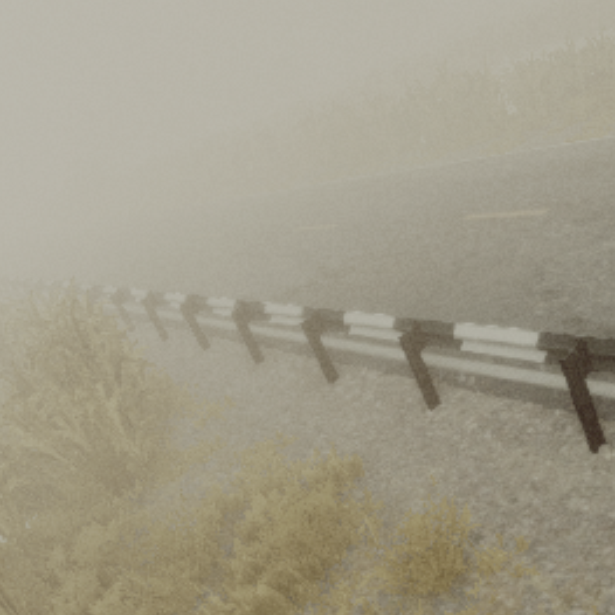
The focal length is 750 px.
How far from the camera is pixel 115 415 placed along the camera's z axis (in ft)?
29.3

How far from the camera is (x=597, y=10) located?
3121 cm

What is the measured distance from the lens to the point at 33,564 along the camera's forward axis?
27.1ft

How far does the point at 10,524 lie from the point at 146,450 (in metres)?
1.63

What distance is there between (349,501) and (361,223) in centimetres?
933

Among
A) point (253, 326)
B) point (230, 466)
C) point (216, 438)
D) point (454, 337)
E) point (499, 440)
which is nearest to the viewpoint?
point (499, 440)

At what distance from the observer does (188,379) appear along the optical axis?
11824 millimetres

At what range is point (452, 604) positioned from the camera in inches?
197

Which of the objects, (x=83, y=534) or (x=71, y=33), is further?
(x=71, y=33)

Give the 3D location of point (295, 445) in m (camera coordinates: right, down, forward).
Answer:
(-0.10, 1.52, 8.21)

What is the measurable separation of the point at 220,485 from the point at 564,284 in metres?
4.44

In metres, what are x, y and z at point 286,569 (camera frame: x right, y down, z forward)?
(-0.15, 2.15, 6.11)

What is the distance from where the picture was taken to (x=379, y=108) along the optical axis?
23155 millimetres

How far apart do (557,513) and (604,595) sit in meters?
0.90

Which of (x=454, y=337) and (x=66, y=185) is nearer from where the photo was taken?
(x=454, y=337)

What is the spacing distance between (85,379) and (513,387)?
4822mm

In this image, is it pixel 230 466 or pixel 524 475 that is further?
pixel 230 466

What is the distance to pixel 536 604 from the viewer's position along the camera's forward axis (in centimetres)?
467

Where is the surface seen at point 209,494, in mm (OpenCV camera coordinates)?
(-1020, 2009, 8068)

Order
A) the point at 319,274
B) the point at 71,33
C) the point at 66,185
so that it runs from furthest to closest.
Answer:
1. the point at 71,33
2. the point at 66,185
3. the point at 319,274

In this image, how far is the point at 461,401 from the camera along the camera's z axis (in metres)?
7.39

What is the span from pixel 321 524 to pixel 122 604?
2208mm
